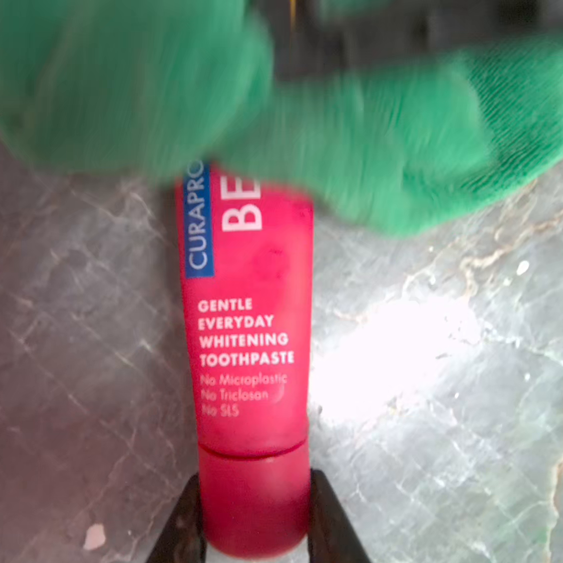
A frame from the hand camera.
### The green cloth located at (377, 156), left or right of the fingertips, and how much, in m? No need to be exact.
0.03 metres right

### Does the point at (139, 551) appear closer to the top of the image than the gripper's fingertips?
no

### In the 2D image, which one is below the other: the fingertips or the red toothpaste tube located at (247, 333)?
the fingertips

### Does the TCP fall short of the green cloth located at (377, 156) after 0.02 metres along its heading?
yes

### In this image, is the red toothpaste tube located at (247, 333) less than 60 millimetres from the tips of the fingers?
yes

